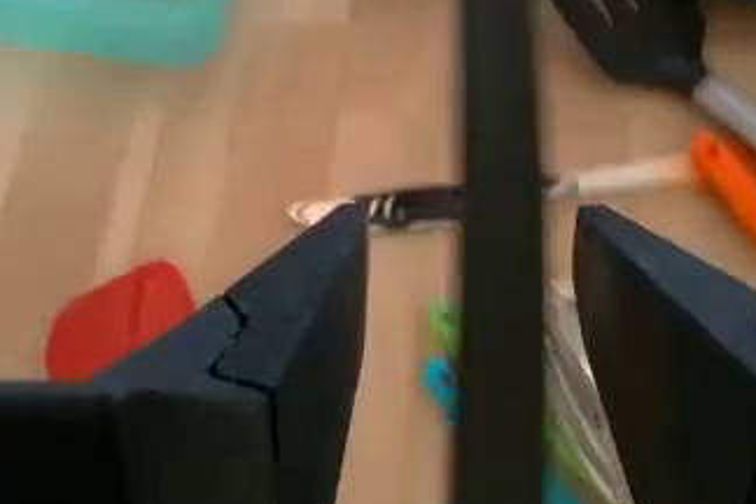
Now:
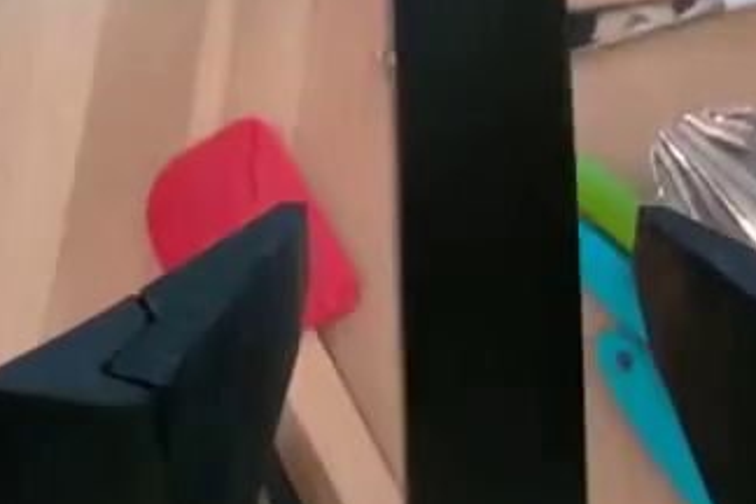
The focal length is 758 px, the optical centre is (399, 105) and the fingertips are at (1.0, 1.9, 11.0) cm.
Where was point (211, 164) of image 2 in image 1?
[118, 302]
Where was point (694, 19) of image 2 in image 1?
[556, 198]
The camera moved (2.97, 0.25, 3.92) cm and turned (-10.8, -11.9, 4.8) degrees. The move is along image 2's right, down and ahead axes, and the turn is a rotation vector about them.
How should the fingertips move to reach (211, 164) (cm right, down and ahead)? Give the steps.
Same point in image 1: (118, 302)
Lens distortion: small
Corrected for the turn = (118, 302) rotated by (10.8, 11.9, -4.8) degrees = (303, 163)
Disparity in x = 303 - 211 = 92 px
Pixels from centre = 303 - 399 = -96 px
Depth = (focal length × move right - pixels from centre × move ahead) / disparity = (758 × 2.97 - (-96) × 3.92) / 92 = (2251.26 - (-376.32)) / 92 = 2627.58 / 92 = 28.6 cm
Right of the camera = (x - centre x) × depth / focal length = (211 - 399) × 28.6 / 758 = -7.1 cm
Down from the camera = (y - centre y) × depth / focal length = (164 - 105) × 28.6 / 758 = 2.2 cm
Offset = (right, down, depth) - fingertips = (-7.1, 2.2, 28.6) - (1.0, 1.9, 11.0) = (-8.1, 0.3, 17.6) cm
Is that point where the fingertips would close? no
